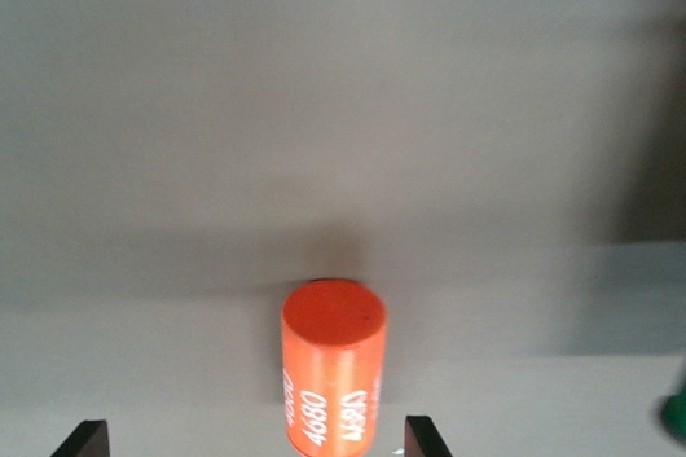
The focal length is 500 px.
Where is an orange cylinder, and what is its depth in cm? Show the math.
Pixel: (334, 319)
Opposite edges: (284, 372), (381, 372)
Size in pixels = 381 - 284 = 97 px
True size ≈ 4.3 cm
Distance = focal length · true size / size in pixels = 500 · 4.3 / 97 = 22.2 cm
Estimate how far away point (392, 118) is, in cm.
19.6
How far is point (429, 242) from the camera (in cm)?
22.8
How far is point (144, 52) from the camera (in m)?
0.184
